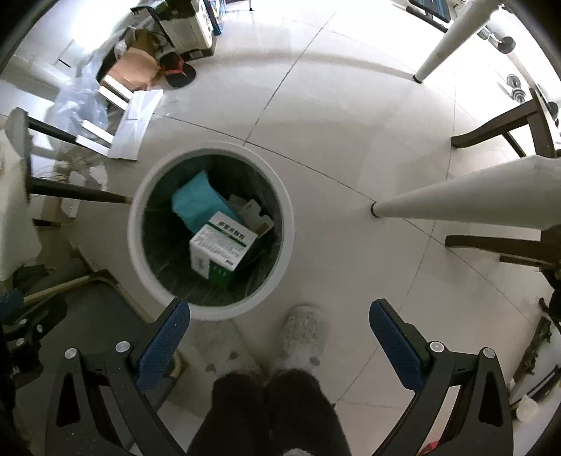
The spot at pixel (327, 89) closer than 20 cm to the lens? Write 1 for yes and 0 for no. 0
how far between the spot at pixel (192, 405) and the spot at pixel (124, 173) The distance is about 0.773 m.
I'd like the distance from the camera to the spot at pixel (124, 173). Looks like 0.527 m.
